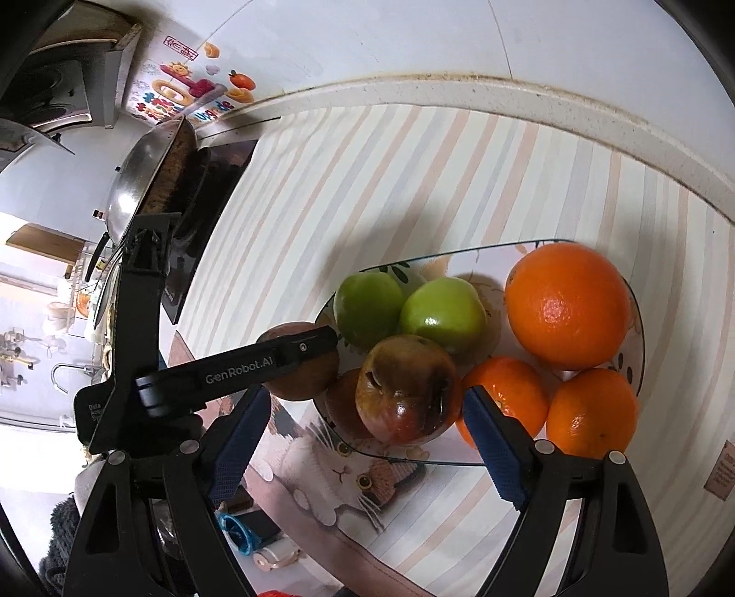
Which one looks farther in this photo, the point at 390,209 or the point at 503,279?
the point at 390,209

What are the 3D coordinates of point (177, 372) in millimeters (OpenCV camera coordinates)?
(-83, 27, 104)

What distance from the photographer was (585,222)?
181 millimetres

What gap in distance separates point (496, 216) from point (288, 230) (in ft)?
0.830

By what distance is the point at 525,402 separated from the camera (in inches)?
5.51

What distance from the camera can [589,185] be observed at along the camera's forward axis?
0.180 m

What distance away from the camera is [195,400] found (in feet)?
0.353

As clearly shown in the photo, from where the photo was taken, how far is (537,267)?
5.30 inches

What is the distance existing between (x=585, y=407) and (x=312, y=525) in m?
0.300

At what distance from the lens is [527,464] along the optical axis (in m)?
0.064

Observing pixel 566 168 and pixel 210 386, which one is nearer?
pixel 210 386

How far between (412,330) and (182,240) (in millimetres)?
561

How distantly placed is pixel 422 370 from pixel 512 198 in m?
0.186

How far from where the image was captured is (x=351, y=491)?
0.242 metres

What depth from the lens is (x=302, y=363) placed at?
7.48 inches

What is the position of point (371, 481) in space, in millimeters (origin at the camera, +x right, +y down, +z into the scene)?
(6, 161, 235)

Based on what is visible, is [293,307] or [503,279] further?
[293,307]

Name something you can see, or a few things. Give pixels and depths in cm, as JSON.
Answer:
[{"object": "steel wok", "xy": [138, 184], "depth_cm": 35.4}]
